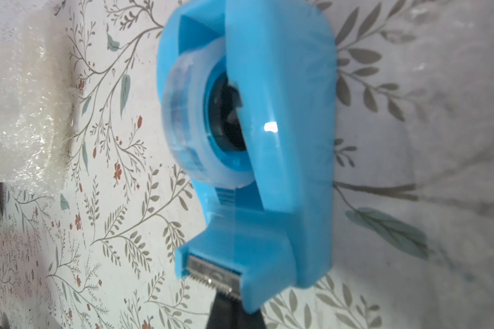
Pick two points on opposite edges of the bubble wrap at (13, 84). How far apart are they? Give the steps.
Actual span: about 15.2 cm
Opposite edges: (3, 181), (20, 24)
Span in the image = sqrt((20 - 3)^2 + (181 - 24)^2) = 158 px
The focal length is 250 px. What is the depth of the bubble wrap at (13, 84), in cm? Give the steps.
Depth = focal length * actual span / span in the image = 250 * 15.2 / 158 = 24.1 cm
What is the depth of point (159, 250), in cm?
17.1
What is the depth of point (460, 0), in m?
0.072
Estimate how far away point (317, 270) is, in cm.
9.0
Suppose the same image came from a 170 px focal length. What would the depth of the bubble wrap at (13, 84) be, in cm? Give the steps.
Depth = focal length * actual span / span in the image = 170 * 15.2 / 158 = 16.4 cm
